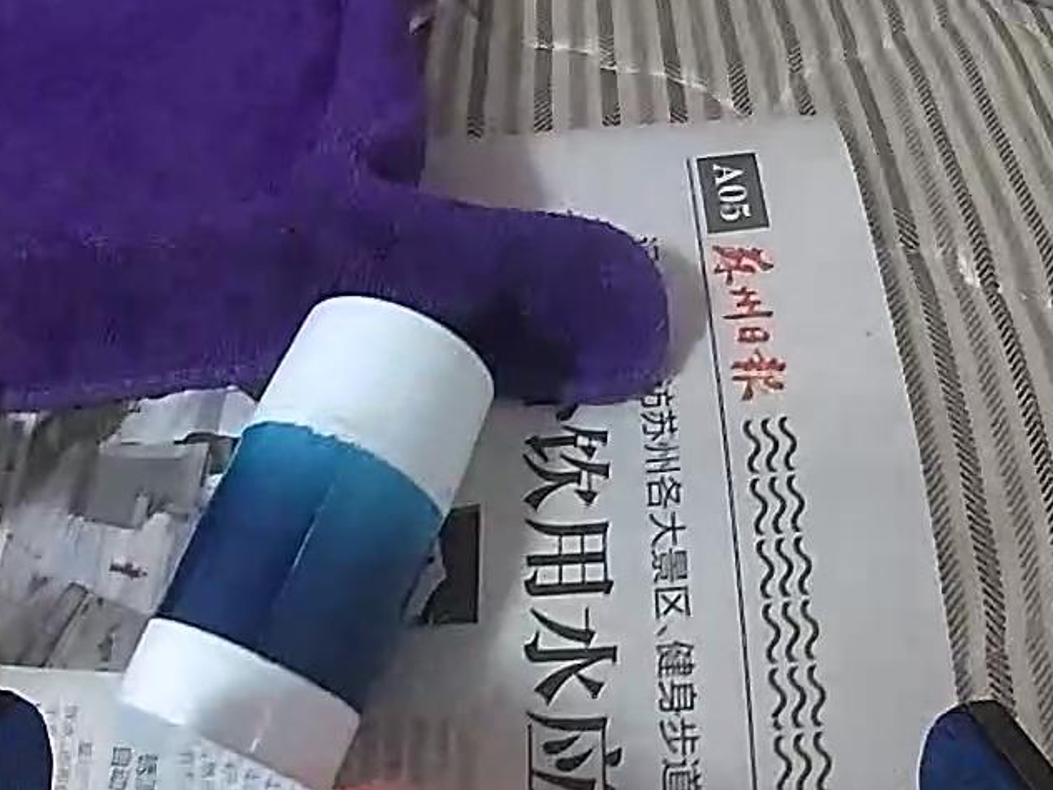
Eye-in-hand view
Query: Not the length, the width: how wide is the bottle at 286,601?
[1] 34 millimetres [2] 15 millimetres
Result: [1] 34 millimetres
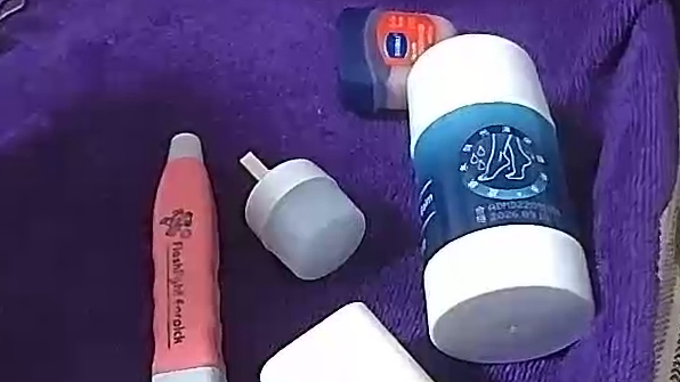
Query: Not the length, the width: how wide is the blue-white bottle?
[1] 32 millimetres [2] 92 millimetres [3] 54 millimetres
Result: [1] 32 millimetres
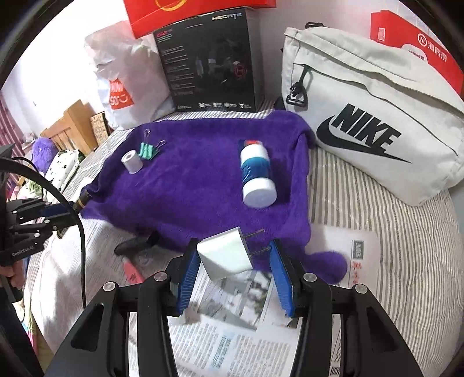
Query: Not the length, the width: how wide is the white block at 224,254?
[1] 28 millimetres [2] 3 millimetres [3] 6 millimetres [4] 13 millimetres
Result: [1] 28 millimetres
